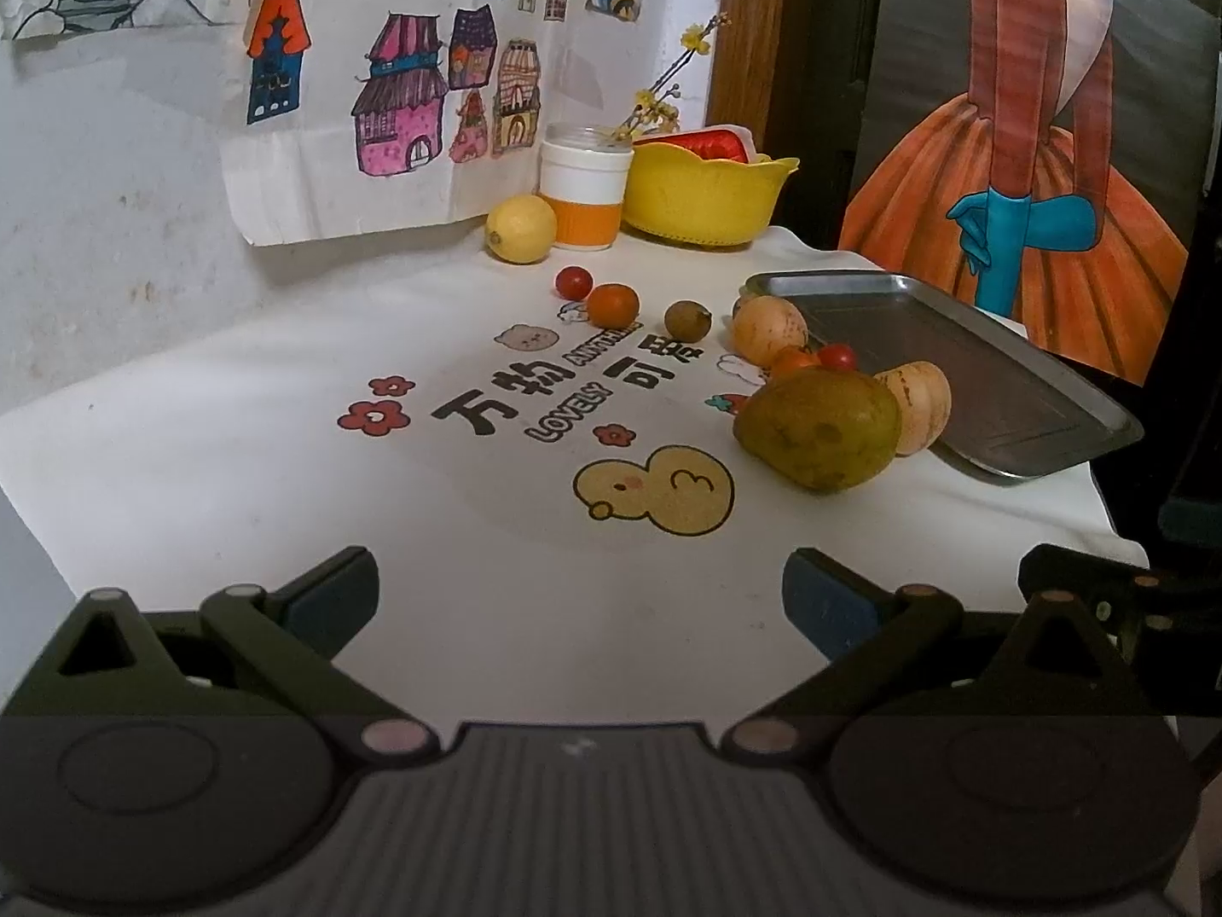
Is the orange tomato at (x=615, y=306) to the right of the metal tray at (x=1027, y=418) or to the left of it, in the image?
left
The metal tray at (x=1027, y=418) won't move. To reach it, does the lemon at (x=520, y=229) go up or down in the image?
down
Based on the photo, is the lemon too wide to grip with fingers that open to 10 cm? True or false?
False
The metal tray at (x=1027, y=418): which way does the red cherry tomato at (x=572, y=283) have to move to get there, right or left?
right
In the photo, is the lemon right or left of the metal tray at (x=1027, y=418)?
left
